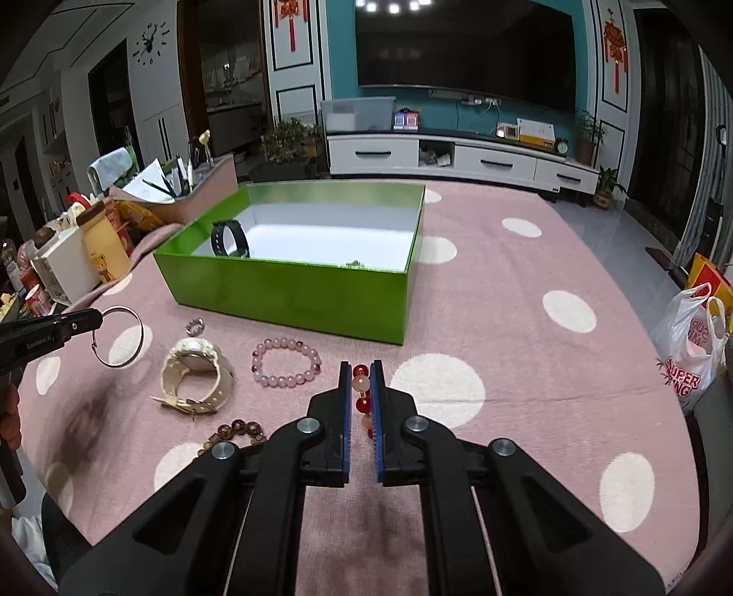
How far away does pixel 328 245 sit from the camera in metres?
0.371

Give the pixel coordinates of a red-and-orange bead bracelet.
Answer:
(362, 394)

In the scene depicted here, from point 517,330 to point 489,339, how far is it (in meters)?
0.034

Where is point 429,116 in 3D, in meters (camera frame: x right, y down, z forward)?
(0.494, -1.336, 1.732)

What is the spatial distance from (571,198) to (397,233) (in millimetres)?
2220

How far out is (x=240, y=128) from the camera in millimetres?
2918

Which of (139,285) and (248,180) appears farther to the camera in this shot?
(248,180)

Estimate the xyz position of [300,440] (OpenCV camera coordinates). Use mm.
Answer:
(-16, 38, 66)

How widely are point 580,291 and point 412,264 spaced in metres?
0.235

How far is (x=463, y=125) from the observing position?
5.661ft

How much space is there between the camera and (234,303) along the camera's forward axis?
259mm

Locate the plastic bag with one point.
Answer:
(692, 349)

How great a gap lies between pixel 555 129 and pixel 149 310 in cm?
254.7

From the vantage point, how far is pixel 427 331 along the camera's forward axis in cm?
24.6

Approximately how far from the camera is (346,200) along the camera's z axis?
0.377 m

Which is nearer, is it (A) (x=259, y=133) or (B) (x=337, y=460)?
(B) (x=337, y=460)

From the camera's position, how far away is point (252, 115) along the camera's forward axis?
10.062 feet

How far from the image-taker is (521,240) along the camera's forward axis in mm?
369

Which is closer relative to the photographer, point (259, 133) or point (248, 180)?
point (248, 180)
